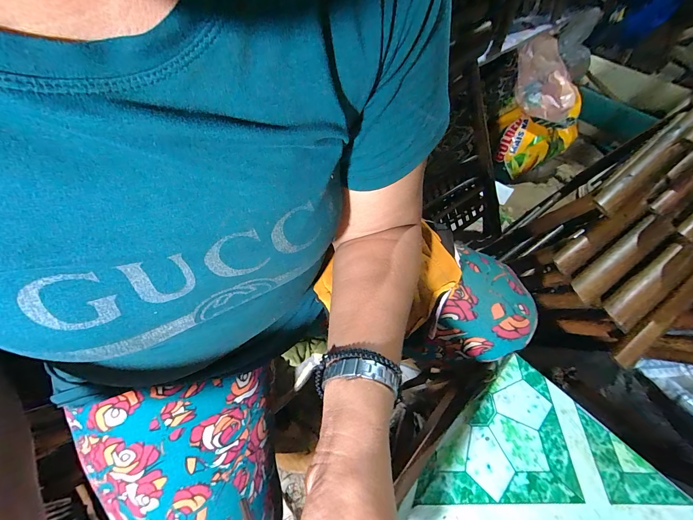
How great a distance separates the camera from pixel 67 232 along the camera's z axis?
0.153 meters

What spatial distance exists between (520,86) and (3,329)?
4.573 feet

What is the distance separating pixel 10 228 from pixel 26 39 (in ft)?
0.262

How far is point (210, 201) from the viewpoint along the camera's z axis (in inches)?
6.90

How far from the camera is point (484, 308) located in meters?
0.332

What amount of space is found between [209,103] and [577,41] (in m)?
1.587

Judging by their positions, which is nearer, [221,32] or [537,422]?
[221,32]

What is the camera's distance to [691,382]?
0.467 meters

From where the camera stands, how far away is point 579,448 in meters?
0.302

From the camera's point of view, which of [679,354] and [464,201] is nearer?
[679,354]

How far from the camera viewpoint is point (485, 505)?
276 millimetres

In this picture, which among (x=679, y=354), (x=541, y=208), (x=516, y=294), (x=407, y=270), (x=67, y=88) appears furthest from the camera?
(x=541, y=208)

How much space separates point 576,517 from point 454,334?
181 mm

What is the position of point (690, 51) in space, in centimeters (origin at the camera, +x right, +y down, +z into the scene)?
(183.4, -111.2, 167.1)

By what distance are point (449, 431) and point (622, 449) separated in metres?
0.159

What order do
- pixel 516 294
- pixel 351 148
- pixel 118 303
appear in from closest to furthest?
1. pixel 118 303
2. pixel 351 148
3. pixel 516 294

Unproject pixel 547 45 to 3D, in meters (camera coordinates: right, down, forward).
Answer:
(0.673, -0.718, 1.051)

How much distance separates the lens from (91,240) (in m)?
0.159

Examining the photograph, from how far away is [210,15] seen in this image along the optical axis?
5.16 inches

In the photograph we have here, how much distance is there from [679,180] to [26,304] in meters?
0.664

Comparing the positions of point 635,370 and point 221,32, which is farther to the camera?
point 635,370

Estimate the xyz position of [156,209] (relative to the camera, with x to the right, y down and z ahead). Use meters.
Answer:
(-0.100, -0.026, 0.165)

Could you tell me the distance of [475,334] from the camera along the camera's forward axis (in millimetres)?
336
